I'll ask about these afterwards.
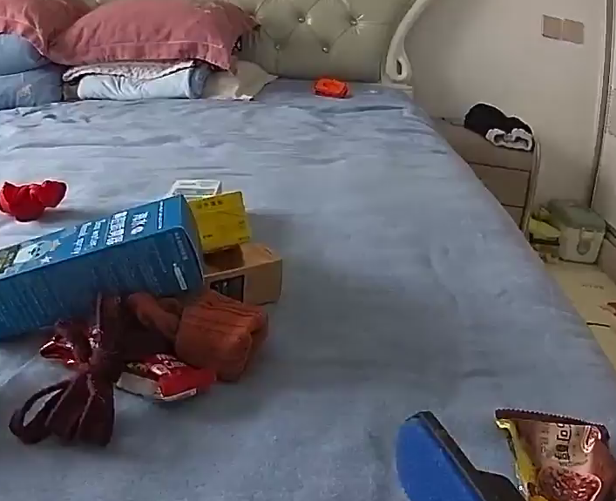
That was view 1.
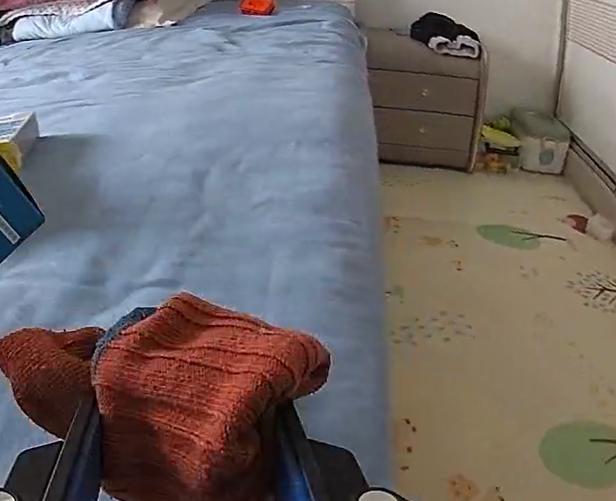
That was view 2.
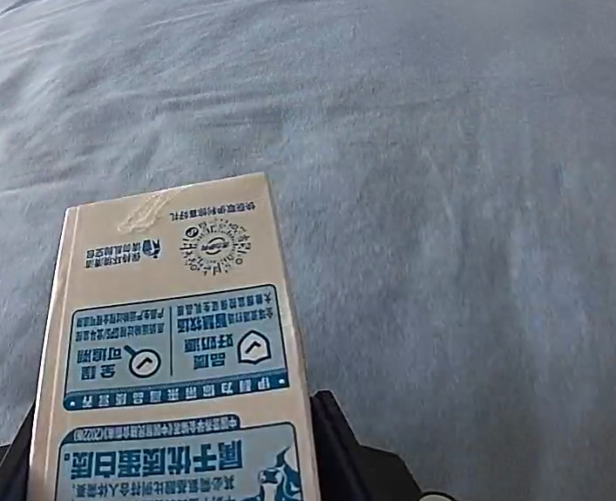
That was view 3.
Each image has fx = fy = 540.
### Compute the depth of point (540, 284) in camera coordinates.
around 0.2 metres

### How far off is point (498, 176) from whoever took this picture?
around 0.2 metres

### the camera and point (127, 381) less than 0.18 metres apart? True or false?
true

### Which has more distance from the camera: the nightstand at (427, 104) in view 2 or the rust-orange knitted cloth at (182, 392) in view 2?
the nightstand

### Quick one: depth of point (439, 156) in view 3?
around 0.2 metres

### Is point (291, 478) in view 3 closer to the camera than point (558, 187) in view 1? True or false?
true

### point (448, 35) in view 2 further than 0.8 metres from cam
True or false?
true

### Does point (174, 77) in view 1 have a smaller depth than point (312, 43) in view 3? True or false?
false

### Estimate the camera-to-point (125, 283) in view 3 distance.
around 0.1 metres

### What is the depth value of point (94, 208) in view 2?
around 0.4 metres

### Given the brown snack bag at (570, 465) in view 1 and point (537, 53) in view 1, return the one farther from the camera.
point (537, 53) in view 1

